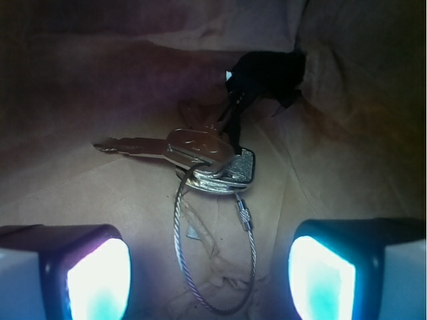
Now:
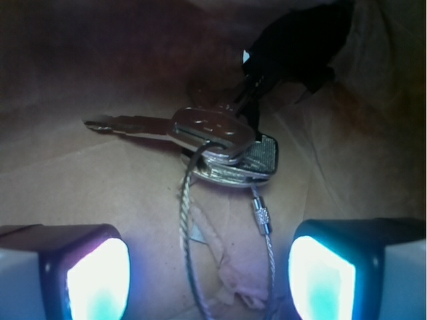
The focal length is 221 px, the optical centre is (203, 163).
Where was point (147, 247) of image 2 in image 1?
[153, 245]
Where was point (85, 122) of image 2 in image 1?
[94, 144]
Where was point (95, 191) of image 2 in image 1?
[108, 203]
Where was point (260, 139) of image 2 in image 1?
[240, 153]
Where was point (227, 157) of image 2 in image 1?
[211, 173]
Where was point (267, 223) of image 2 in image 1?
[248, 221]
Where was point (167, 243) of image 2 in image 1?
[169, 241]
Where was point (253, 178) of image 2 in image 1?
[235, 186]
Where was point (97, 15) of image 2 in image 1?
[96, 58]
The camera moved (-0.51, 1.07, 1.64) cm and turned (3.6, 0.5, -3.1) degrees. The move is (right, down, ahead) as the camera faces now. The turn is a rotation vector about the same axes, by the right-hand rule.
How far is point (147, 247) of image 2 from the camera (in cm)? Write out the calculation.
In image 1: (153, 245)
Lens distortion: small
Corrected for the turn = (153, 245) rotated by (-3.6, -0.5, 3.1) degrees = (145, 258)
Parallax in y = 258 - 247 = 11 px
Pixels from centre = 258 - 163 = 95 px
Depth = (focal length * move down - pixels from centre * move ahead) / parallax = (221 * 1.07 - 95 * 1.64) / 11 = (236.47 - 155.8) / 11 = 80.67 / 11 = 7.3 cm
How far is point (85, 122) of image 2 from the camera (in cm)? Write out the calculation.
In image 1: (94, 144)
Lens distortion: small
Corrected for the turn = (94, 144) rotated by (-3.6, -0.5, 3.1) degrees = (93, 152)
Parallax in y = 152 - 122 = 30 px
Pixels from centre = 152 - 163 = -11 px
Depth = (focal length * move down - pixels from centre * move ahead) / parallax = (221 * 1.07 - (-11) * 1.64) / 30 = (236.47 - (-18.04)) / 30 = 254.51 / 30 = 8.5 cm
